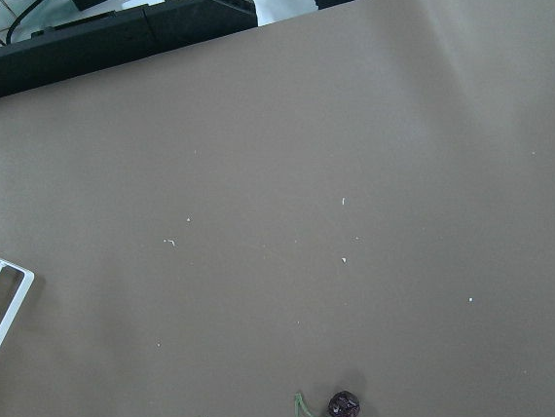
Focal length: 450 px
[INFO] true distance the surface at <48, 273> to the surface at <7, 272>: 36 mm
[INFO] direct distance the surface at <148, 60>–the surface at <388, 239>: 298 mm
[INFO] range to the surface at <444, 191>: 429 mm
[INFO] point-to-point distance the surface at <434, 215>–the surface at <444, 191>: 26 mm
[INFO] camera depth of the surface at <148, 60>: 463 mm
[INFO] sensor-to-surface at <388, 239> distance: 418 mm
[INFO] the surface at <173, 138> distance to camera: 442 mm
